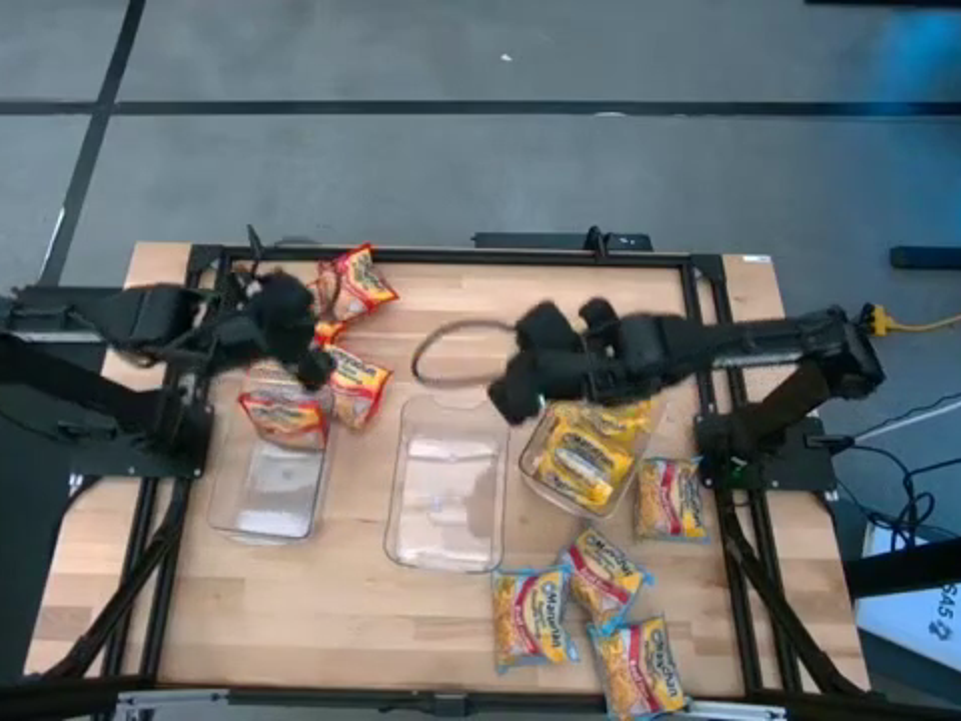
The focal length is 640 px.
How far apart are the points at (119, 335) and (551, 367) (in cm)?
42.0
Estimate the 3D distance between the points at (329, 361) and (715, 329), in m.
0.42
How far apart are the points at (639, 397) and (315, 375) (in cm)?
36.7
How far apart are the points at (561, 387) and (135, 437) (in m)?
0.63
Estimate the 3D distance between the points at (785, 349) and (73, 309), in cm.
70.5
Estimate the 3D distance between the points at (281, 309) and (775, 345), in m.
0.49
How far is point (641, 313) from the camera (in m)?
0.63
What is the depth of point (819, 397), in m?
0.71
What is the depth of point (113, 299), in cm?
63.9
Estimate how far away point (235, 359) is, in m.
0.65
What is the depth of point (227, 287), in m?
0.78
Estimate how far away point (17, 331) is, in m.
0.64
